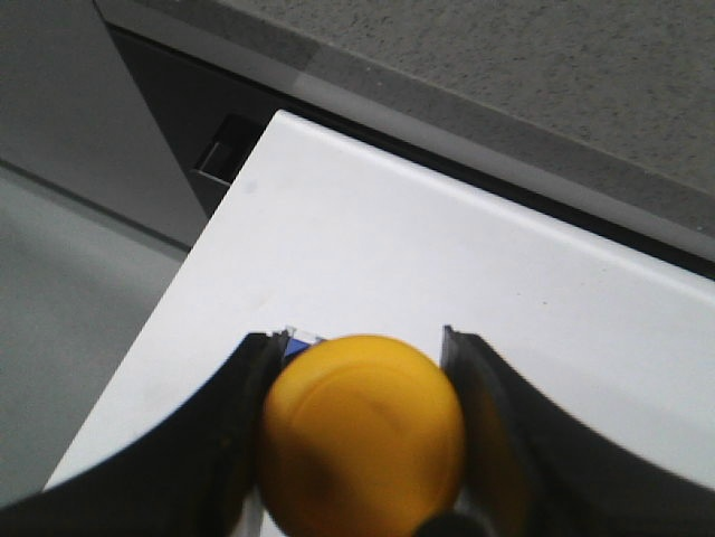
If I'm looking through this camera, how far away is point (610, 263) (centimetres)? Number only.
41.6

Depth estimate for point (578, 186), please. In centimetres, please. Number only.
38.8

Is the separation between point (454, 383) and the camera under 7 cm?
no

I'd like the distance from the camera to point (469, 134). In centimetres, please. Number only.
38.8

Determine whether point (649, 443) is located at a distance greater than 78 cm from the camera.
no

